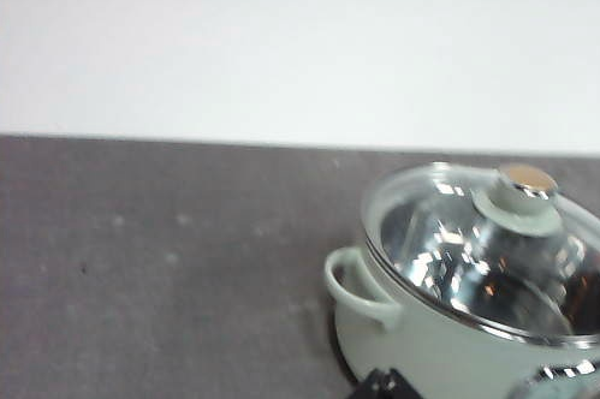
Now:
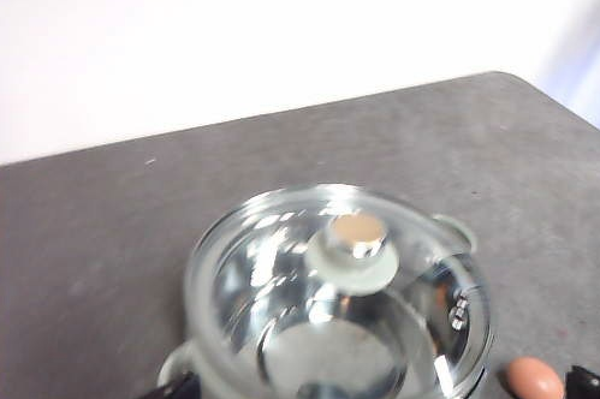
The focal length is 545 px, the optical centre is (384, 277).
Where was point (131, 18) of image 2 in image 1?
[355, 41]
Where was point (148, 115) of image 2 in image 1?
[344, 128]
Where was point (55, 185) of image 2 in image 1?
[260, 162]
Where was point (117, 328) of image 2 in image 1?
[283, 266]
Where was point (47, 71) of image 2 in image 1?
[280, 71]
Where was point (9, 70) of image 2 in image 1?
[253, 63]
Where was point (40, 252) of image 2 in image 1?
[237, 202]
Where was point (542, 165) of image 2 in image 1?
out of view
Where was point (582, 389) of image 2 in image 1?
on the gripper
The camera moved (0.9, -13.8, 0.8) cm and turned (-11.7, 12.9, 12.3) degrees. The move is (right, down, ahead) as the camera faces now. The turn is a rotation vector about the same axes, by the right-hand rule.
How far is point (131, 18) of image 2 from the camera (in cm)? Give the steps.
In image 1: (355, 41)
Lens distortion: small
Without the rotation = (355, 41) rotated by (11.7, -12.9, -12.3) degrees = (144, -95)
Disparity in y = -95 - 18 = -113 px
Pixels from centre = -95 - 277 = -372 px
Depth = (focal length · move down - pixels from centre · move ahead) / disparity = (545 · (-13.8) - (-372) · 0.8) / (-113) = (-7521 - (-297.6)) / (-113) = -7223.4 / (-113) = 63.9 cm
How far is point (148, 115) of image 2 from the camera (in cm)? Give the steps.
In image 1: (344, 128)
Lens distortion: small
Without the rotation = (344, 128) rotated by (11.7, -12.9, -12.3) degrees = (159, 16)
Disparity in y = 16 - 115 = -99 px
Pixels from centre = 16 - 277 = -261 px
Depth = (focal length · move down - pixels from centre · move ahead) / disparity = (545 · (-13.8) - (-261) · 0.8) / (-99) = (-7521 - (-208.8)) / (-99) = -7312.2 / (-99) = 73.9 cm
